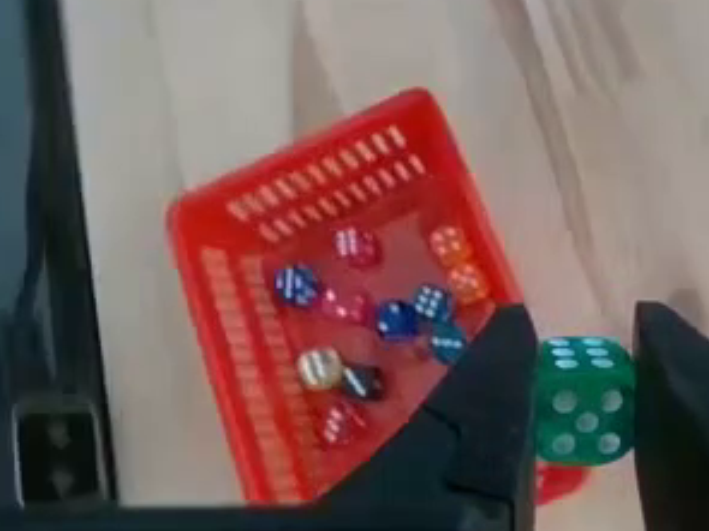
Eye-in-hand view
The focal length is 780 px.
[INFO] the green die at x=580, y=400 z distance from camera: 9 centimeters.
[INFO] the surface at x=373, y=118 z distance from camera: 29 centimeters.
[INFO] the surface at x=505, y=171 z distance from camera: 33 centimeters.
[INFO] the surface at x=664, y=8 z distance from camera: 32 centimeters.
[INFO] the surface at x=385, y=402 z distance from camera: 33 centimeters.
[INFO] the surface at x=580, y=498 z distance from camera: 30 centimeters.
